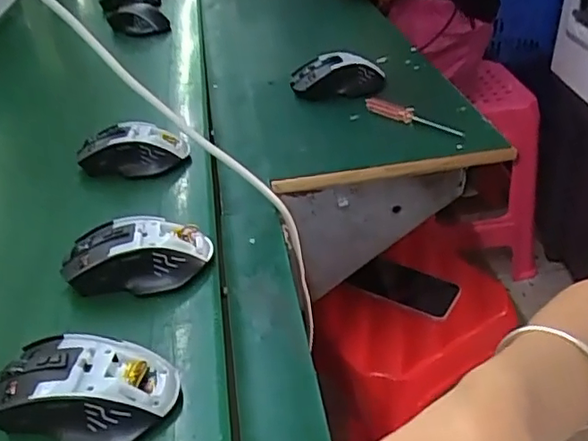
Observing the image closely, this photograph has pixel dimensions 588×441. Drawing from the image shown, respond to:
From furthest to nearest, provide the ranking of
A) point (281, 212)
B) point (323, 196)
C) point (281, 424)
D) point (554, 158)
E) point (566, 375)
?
point (554, 158)
point (323, 196)
point (281, 212)
point (281, 424)
point (566, 375)

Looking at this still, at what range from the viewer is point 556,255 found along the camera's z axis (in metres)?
1.567

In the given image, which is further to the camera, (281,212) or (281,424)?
(281,212)

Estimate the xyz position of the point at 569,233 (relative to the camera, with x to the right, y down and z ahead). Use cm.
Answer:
(73.4, 3.5, 153.6)

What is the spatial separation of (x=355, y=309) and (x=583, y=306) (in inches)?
18.76

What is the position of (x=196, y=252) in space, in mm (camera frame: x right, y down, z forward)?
(-79, 26, 464)

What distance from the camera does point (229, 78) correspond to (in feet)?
2.696

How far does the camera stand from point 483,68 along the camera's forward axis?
4.409 feet

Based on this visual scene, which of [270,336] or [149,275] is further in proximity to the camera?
[149,275]

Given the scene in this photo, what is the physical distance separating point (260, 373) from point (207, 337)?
2.34 inches

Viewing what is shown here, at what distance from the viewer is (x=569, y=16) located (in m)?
1.174

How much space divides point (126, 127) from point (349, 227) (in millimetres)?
261

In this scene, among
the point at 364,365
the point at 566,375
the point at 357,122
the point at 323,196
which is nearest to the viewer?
the point at 566,375

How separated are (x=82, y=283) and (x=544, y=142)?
3.904 feet

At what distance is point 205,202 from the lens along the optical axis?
582mm

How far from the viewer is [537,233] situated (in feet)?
5.002

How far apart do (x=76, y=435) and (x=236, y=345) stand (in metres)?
0.111

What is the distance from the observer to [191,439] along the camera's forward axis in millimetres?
344

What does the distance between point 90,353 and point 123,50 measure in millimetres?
735

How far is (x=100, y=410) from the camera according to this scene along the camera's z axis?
33.6 cm

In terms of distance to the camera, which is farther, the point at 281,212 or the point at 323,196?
the point at 323,196

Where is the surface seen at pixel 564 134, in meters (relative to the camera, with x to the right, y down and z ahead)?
(0.635, -0.203, 1.355)

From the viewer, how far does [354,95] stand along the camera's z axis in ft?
2.369
